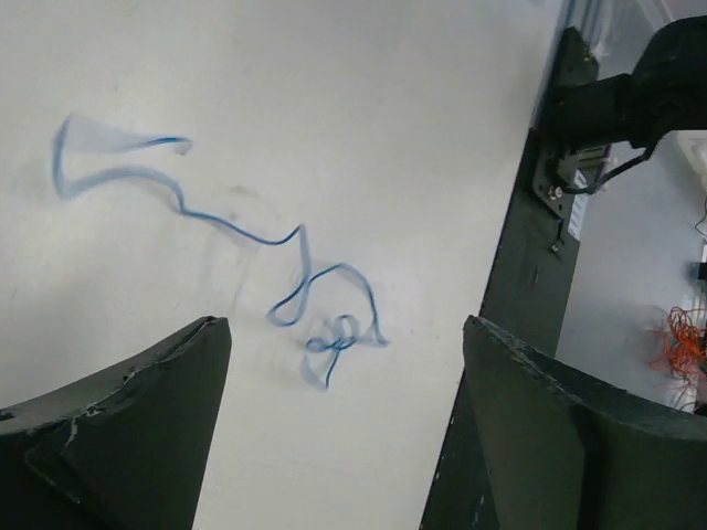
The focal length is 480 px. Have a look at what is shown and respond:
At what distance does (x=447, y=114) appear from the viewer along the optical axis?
38.7 centimetres

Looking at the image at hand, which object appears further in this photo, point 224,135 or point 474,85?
point 474,85

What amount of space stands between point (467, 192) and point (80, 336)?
30.7 cm

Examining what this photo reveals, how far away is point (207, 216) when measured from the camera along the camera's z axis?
0.867ft

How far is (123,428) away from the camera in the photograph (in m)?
0.079

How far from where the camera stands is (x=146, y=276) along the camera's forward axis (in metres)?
0.244

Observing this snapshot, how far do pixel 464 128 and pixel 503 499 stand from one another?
0.342m

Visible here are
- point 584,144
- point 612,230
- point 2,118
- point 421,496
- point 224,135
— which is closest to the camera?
point 2,118

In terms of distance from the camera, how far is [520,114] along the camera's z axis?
452 mm

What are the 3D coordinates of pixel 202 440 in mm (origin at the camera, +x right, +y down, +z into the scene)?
(-39, 45, 121)

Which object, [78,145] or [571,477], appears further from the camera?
[78,145]

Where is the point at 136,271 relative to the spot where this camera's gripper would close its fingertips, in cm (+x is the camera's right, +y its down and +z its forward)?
(-10.9, -1.5, 9.2)

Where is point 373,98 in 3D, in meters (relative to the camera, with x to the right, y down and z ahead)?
(0.014, -0.120, 0.339)

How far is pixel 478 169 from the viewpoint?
41.4 cm

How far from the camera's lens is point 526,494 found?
0.096m

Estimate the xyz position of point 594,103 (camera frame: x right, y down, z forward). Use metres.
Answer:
(0.230, -0.155, 0.451)

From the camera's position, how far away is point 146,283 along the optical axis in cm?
24.4

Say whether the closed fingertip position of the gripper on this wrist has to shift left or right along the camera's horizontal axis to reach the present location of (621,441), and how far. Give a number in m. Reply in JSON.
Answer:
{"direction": "right", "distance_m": 0.039}

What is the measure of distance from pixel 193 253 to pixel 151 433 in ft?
0.592

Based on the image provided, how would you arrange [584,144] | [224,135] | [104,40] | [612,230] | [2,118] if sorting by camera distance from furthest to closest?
[612,230] → [584,144] → [224,135] → [104,40] → [2,118]

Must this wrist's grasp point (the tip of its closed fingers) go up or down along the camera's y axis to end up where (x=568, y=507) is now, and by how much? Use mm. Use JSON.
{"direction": "down", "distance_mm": 22}

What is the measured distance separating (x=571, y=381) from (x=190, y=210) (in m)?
0.220

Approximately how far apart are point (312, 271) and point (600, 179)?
1.230ft

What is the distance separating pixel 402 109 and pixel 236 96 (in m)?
0.135

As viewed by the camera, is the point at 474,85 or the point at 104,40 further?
the point at 474,85

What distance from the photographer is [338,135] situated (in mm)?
320

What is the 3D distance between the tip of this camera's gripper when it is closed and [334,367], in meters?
0.181
